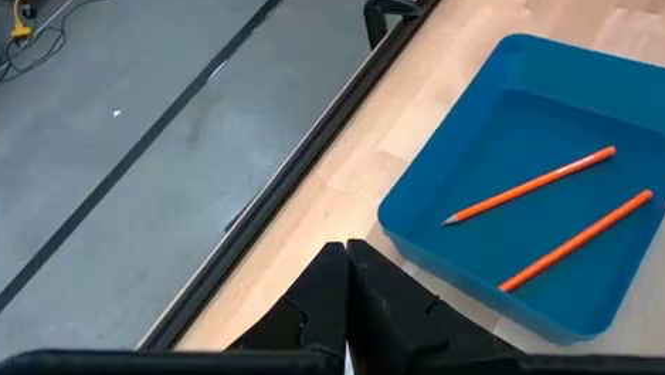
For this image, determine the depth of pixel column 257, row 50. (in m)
1.985 meters.

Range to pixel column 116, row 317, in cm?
144.3 centimeters.

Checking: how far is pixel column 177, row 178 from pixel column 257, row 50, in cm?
68.2 centimeters.

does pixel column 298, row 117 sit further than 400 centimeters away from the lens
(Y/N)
N.

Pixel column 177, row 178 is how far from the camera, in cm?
169.8 centimeters.

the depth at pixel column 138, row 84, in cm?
205.1 centimeters.

